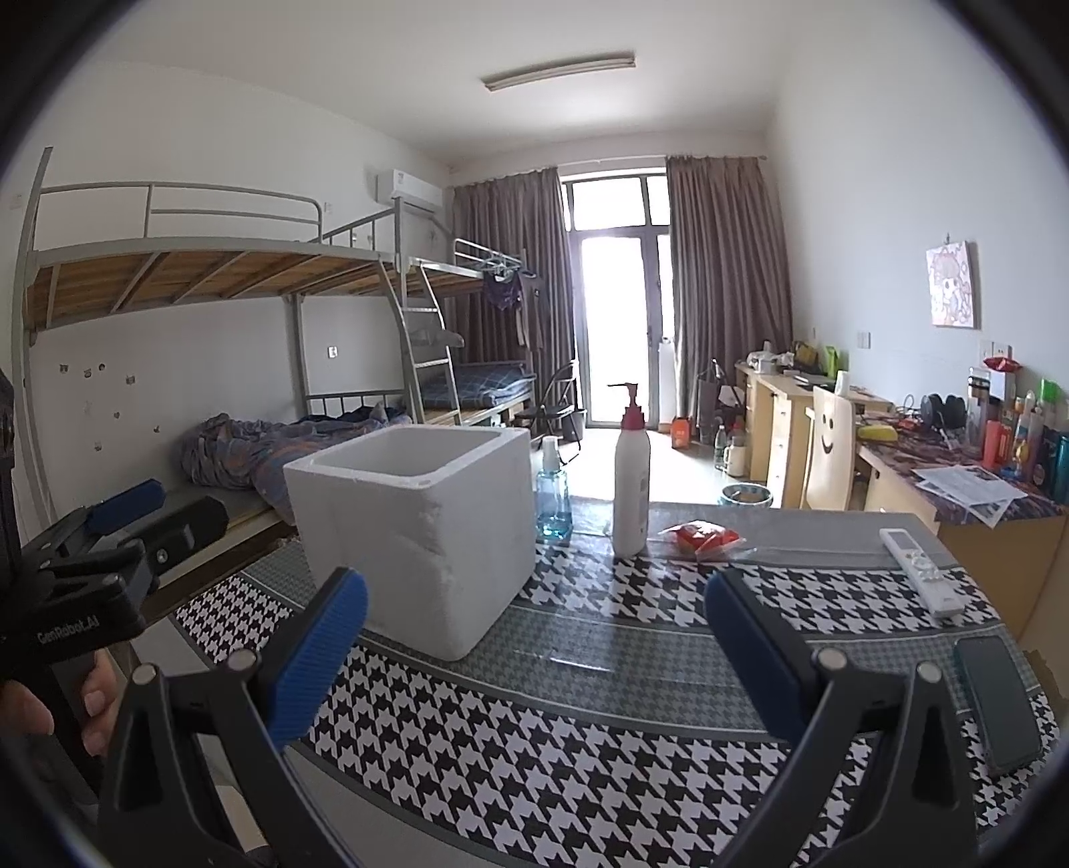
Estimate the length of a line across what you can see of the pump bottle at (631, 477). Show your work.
Physical span ≈ 19.9 cm
Endpoints: (629, 558), (635, 384)
Span in pixels = √((635 - 629)² + (558 - 384)²) = 174 px
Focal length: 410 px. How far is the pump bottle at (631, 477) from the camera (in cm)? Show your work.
Distance = focal length · physical span / span in pixels = 410 · 19.9 / 174 = 46.9 cm
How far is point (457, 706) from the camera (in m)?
0.26
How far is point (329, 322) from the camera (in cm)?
269.3
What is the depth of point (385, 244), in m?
3.06
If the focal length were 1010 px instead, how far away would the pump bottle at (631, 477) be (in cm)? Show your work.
Distance = focal length · physical span / span in pixels = 1010 · 19.9 / 174 = 115.5 cm
